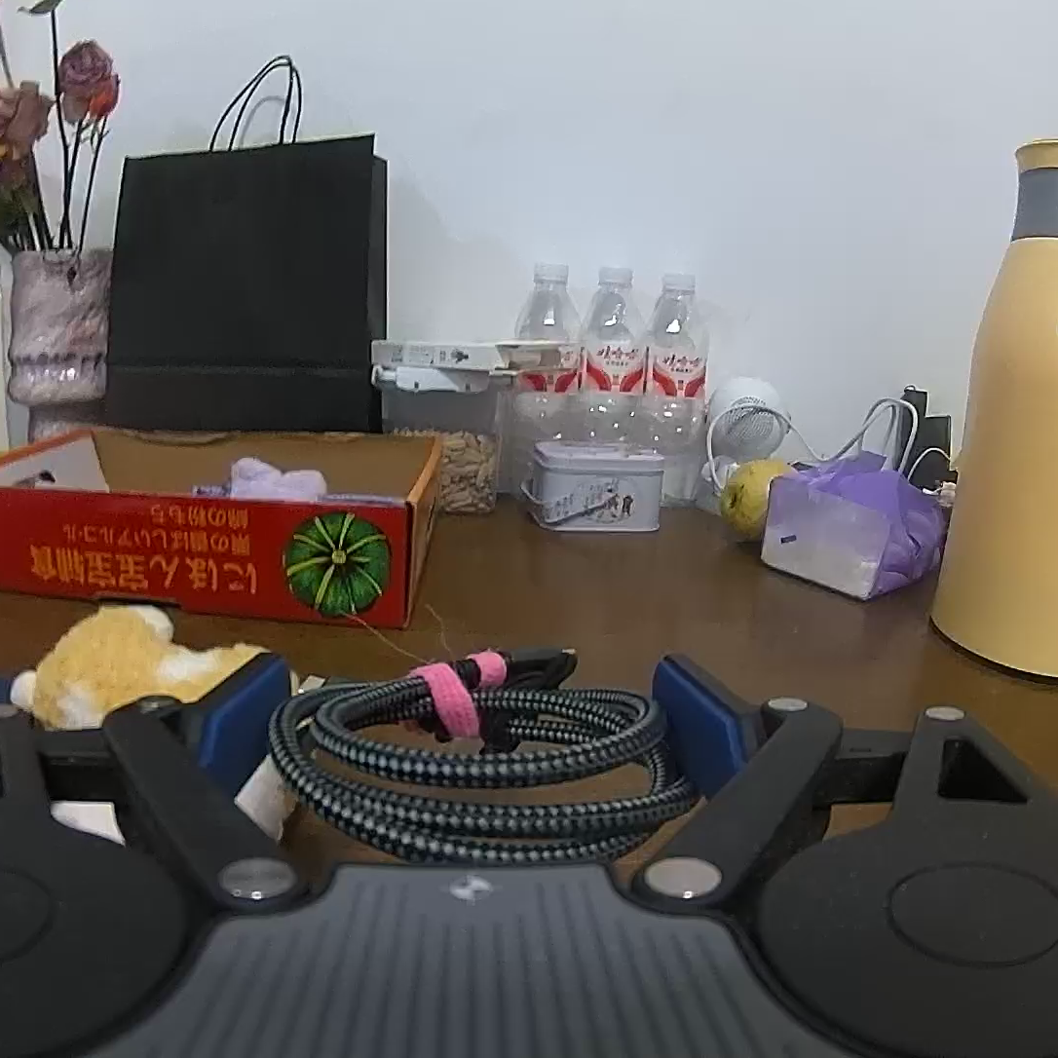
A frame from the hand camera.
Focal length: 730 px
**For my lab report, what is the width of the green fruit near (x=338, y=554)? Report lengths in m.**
0.057 metres.

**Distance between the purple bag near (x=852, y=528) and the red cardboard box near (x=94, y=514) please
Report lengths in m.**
0.480 metres.

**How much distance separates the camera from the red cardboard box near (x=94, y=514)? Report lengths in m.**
0.374 metres.

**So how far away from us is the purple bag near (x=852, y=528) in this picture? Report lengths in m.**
0.445 metres.

